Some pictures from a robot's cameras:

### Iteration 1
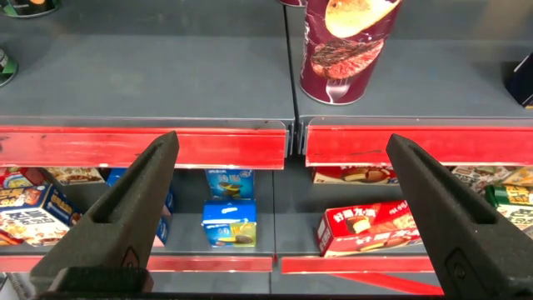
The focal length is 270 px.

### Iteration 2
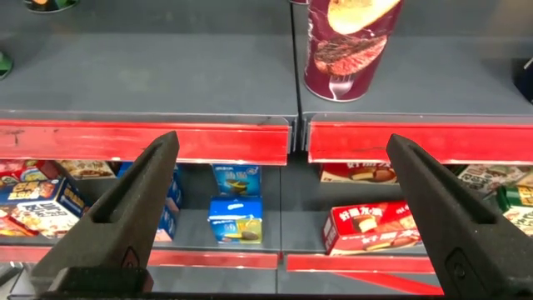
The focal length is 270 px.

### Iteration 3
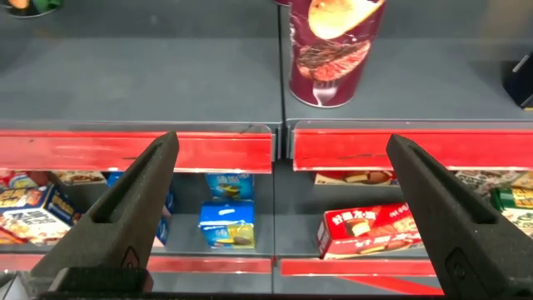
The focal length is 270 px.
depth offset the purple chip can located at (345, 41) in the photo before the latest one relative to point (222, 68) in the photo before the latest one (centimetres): -7.6
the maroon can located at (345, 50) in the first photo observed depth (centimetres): 21.5
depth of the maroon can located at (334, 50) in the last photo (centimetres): 20.8
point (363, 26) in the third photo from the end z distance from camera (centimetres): 19.8
